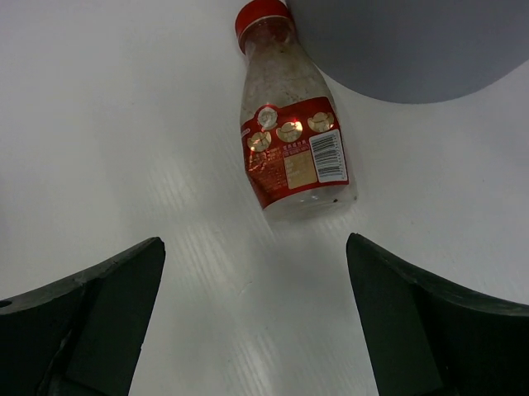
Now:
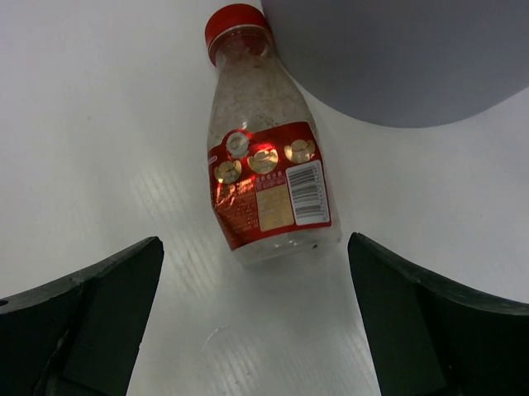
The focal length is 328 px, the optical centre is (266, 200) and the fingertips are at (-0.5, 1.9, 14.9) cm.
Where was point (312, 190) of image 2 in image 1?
[332, 154]
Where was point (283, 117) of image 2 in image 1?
[306, 93]
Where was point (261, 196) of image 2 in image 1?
[288, 161]
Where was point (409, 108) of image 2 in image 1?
[413, 85]
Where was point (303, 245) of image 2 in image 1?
[325, 199]
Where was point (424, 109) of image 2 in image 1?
[426, 86]
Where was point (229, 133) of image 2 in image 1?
[260, 108]
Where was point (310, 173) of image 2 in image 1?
[330, 140]
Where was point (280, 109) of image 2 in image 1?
[303, 87]
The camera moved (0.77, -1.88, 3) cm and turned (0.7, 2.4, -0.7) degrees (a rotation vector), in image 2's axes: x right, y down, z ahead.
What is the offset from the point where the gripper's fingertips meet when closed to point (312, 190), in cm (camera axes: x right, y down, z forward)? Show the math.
Same point in image 1: (332, 154)
Lens distortion: small
Without the rotation = (332, 154) rotated by (-0.7, -2.4, 0.7) degrees = (318, 159)
Parallax in y = 159 - 190 = -31 px
Pixels from centre = 159 - 200 = -41 px
Depth = (focal length * move down - pixels from centre * move ahead) / parallax = (328 * (-1.88) - (-41) * 3) / (-31) = (-616.64 - (-123)) / (-31) = -493.64 / (-31) = 15.9 cm
Right of the camera = (x - centre x) * depth / focal length = (312 - 266) * 15.9 / 328 = 2.2 cm
Down from the camera = (y - centre y) * depth / focal length = (190 - 200) * 15.9 / 328 = -0.5 cm
Offset = (right, down, depth) - fingertips = (2.2, -0.5, 15.9) - (-0.5, 1.9, 14.9) = (2.7, -2.4, 1.0) cm
If I closed now, would that point be between the fingertips? no
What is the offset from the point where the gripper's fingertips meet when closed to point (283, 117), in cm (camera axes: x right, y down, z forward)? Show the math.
Same point in image 1: (306, 93)
Lens distortion: small
Without the rotation = (306, 93) rotated by (-0.7, -2.4, 0.7) degrees = (293, 98)
Parallax in y = 98 - 117 = -19 px
Pixels from centre = 98 - 200 = -102 px
Depth = (focal length * move down - pixels from centre * move ahead) / parallax = (328 * (-1.88) - (-102) * 3) / (-19) = (-616.64 - (-306)) / (-19) = -310.64 / (-19) = 16.3 cm
Right of the camera = (x - centre x) * depth / focal length = (283 - 266) * 16.3 / 328 = 0.8 cm
Down from the camera = (y - centre y) * depth / focal length = (117 - 200) * 16.3 / 328 = -4.1 cm
Offset = (right, down, depth) - fingertips = (0.8, -4.1, 16.3) - (-0.5, 1.9, 14.9) = (1.3, -6.0, 1.4) cm
If I closed now, would that point be between the fingertips? no
